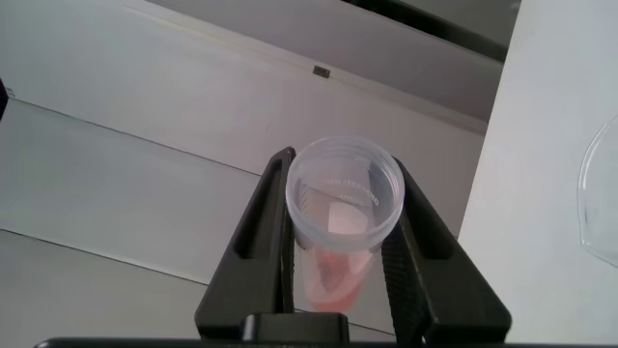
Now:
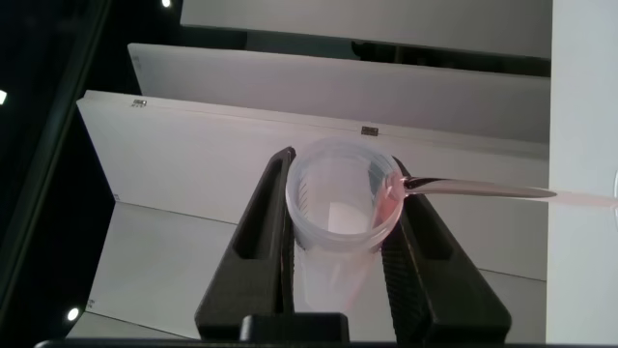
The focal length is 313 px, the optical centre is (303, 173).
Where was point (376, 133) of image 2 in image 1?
[327, 76]
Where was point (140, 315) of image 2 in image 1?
[42, 230]
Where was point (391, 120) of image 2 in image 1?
[342, 65]
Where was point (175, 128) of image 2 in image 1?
[100, 21]
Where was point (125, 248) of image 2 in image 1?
[23, 155]
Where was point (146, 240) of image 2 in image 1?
[52, 149]
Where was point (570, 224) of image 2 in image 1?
[494, 187]
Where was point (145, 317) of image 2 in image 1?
[49, 232]
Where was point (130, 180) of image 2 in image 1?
[33, 75]
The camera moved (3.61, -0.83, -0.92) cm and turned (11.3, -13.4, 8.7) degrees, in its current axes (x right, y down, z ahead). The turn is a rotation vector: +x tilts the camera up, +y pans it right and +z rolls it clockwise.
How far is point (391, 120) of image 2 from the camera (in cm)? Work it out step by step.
In image 1: (342, 65)
Lens distortion: small
Corrected for the turn = (342, 65) rotated by (-11.3, 13.4, -8.7) degrees = (403, 117)
Parallax in x = 403 - 391 = 12 px
Pixels from centre = 403 - 303 = 100 px
Depth = (focal length * move right - pixels from centre * move ahead) / parallax = (313 * 3.61 - 100 * (-0.92)) / 12 = (1129.93 - (-92)) / 12 = 1221.93 / 12 = 101.8 cm
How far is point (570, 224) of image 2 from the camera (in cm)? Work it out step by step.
In image 1: (494, 187)
Lens distortion: small
Corrected for the turn = (494, 187) rotated by (-11.3, 13.4, -8.7) degrees = (625, 217)
Parallax in x = 625 - 570 = 55 px
Pixels from centre = 625 - 303 = 322 px
Depth = (focal length * move right - pixels from centre * move ahead) / parallax = (313 * 3.61 - 322 * (-0.92)) / 55 = (1129.93 - (-296.24)) / 55 = 1426.17 / 55 = 25.9 cm
